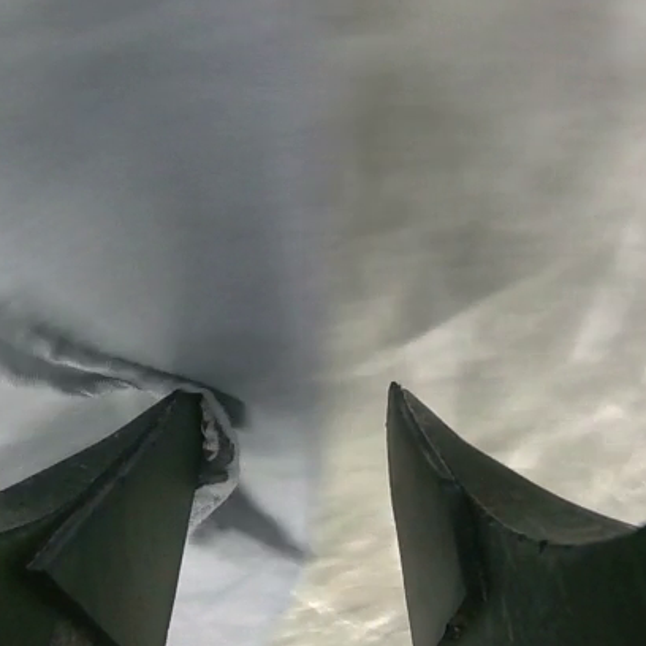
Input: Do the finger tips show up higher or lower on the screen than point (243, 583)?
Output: Higher.
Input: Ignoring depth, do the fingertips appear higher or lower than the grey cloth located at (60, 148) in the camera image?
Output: Lower.
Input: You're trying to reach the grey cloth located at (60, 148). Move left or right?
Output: Left.
